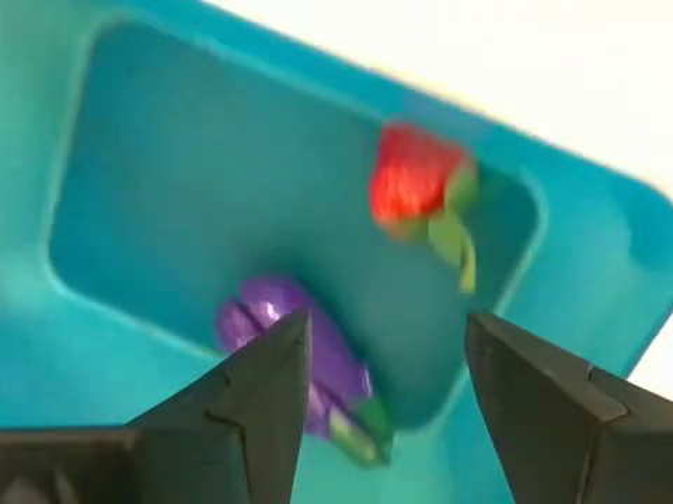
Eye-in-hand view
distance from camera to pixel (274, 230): 0.165 meters.
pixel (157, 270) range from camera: 0.178 meters.
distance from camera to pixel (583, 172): 0.140 meters.
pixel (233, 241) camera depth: 0.169 meters.
